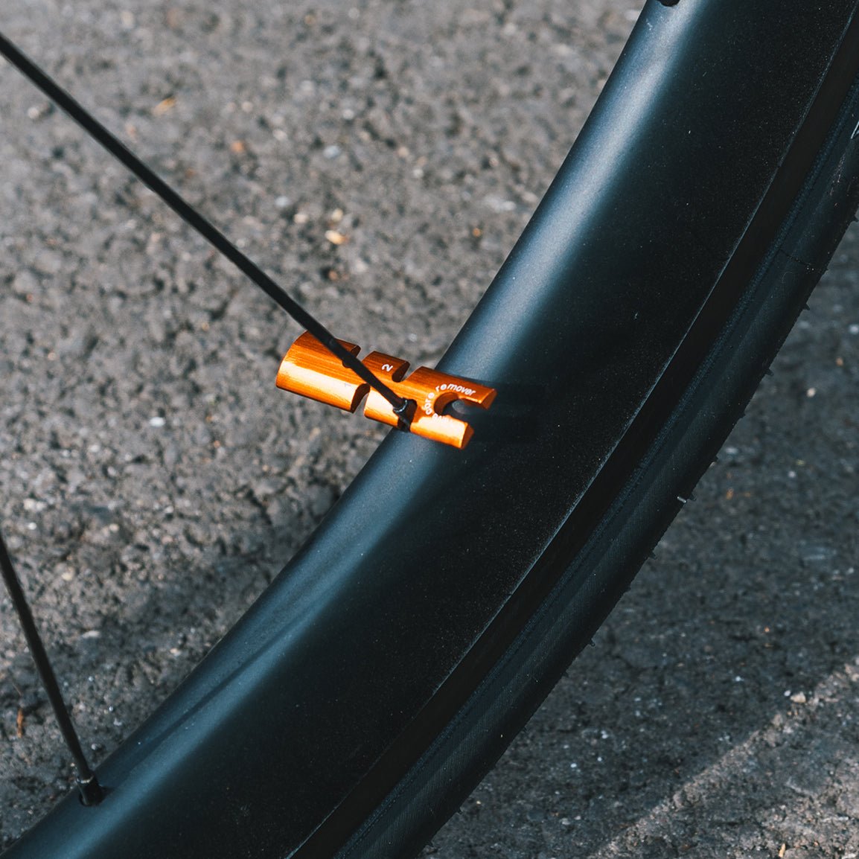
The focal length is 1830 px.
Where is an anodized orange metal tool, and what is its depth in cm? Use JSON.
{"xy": [351, 388], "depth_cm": 36.2}
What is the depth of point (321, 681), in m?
0.355
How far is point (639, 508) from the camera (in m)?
0.372
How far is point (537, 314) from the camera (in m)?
0.367
